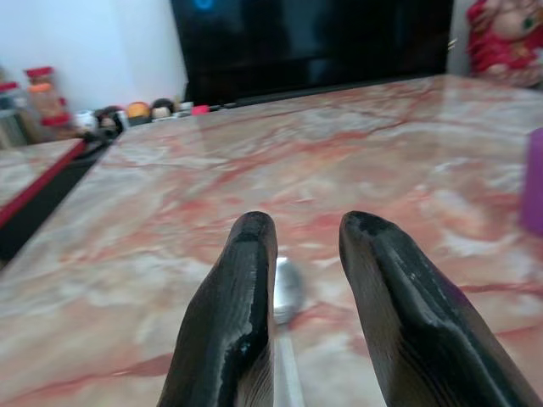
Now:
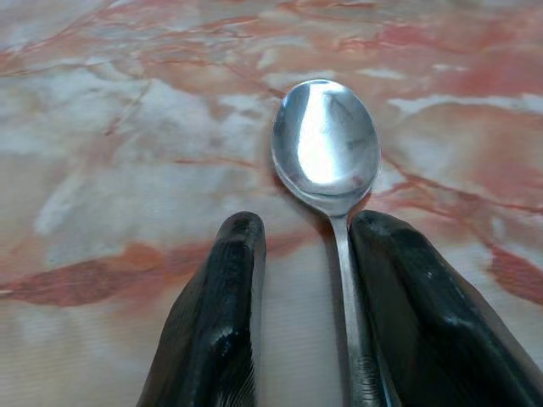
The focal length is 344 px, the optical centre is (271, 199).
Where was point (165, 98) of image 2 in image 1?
[196, 268]
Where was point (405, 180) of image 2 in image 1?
[315, 304]
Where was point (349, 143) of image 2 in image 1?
[286, 287]
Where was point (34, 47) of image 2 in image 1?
[121, 242]
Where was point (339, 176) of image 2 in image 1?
[283, 304]
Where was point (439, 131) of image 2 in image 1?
[337, 276]
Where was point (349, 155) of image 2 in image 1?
[286, 293]
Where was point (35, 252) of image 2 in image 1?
[136, 352]
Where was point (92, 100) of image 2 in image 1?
[156, 272]
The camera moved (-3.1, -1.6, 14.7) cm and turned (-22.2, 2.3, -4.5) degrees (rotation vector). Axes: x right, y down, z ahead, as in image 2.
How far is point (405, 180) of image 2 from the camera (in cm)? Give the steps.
Same point in image 1: (315, 304)
Lens distortion: small
With the camera's turn undone = (315, 304) rotated by (22.2, -2.3, 4.5) degrees = (297, 170)
Shift in x = 297 − 405 = -108 px
Pixels from centre = 297 − 271 = 26 px
Depth = (focal length × move right − pixels from centre × move ahead) ÷ shift = (344 × (-3.1) − 26 × 14.7) ÷ (-108) = (-1066.4 − 382.2) ÷ (-108) = -1448.6 ÷ (-108) = 13.4 cm
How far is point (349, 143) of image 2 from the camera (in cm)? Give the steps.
Same point in image 1: (286, 287)
Lens distortion: small
With the camera's turn undone = (286, 287) rotated by (22.2, -2.3, 4.5) degrees = (270, 152)
Shift in x = 270 − 349 = -79 px
Pixels from centre = 270 − 271 = -1 px
Depth = (focal length × move right − pixels from centre × move ahead) ÷ shift = (344 × (-3.1) − (-1) × 14.7) ÷ (-79) = (-1066.4 − (-14.7)) ÷ (-79) = -1051.7 ÷ (-79) = 13.3 cm
